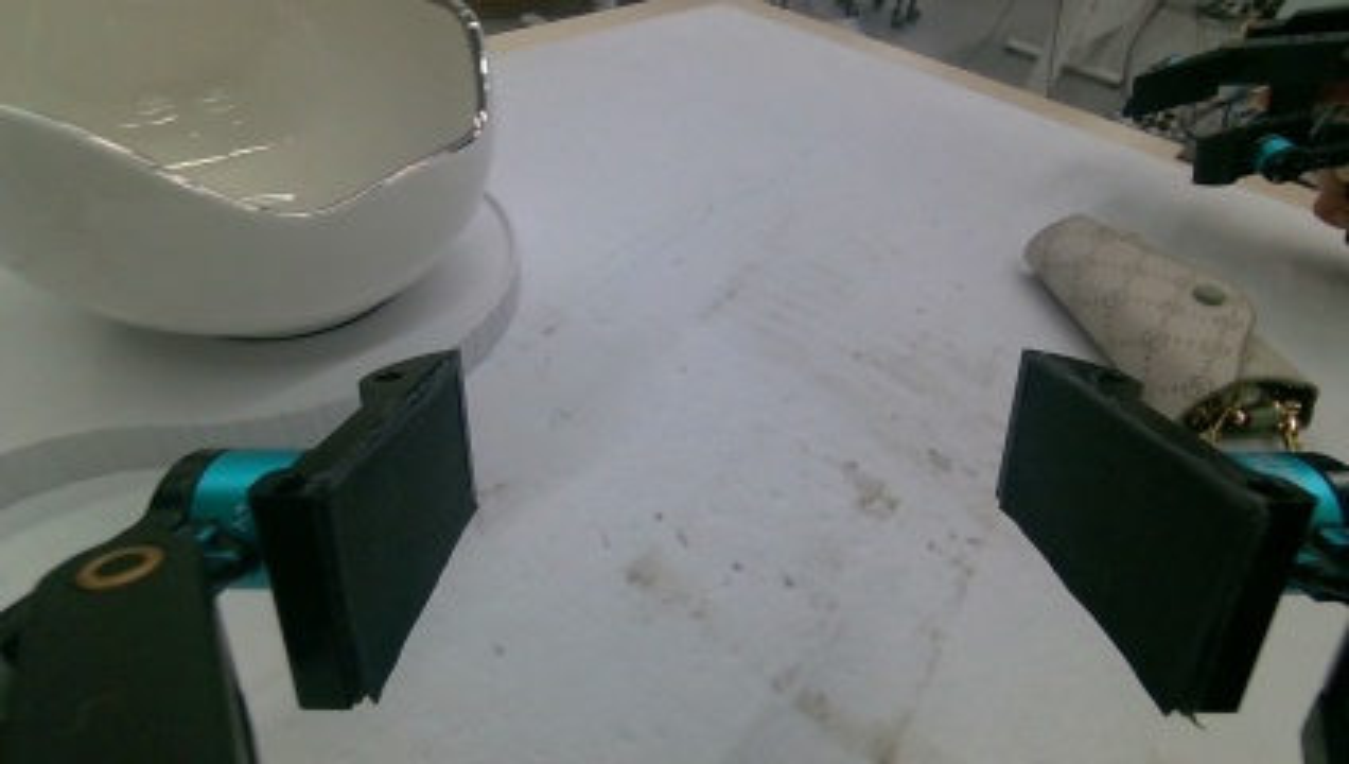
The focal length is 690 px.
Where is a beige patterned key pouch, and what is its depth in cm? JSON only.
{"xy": [1169, 319], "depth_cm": 25.4}
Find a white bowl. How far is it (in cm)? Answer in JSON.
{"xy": [246, 138], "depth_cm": 23.7}
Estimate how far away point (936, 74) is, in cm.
54.3
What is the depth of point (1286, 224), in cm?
41.4
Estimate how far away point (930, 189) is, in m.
0.374
